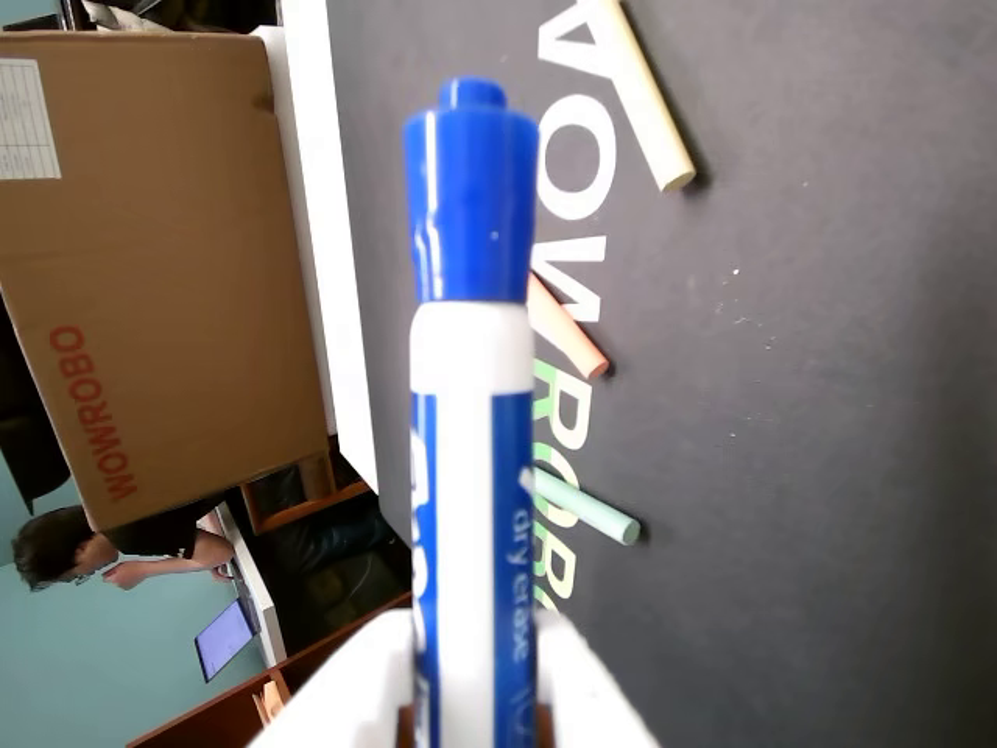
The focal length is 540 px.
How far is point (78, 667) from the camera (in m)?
1.814
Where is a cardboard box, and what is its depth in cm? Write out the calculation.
Pixel: (156, 281)
Opposite edges: (111, 33), (188, 502)
Size in the image = √((188 - 111)² + (502 - 33)²) = 475 px
Real size ≈ 40.3 cm
Depth = focal length × real size / size in the image = 540 × 40.3 / 475 = 45.8 cm
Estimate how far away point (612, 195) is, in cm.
17.4
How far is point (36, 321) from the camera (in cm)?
41.6
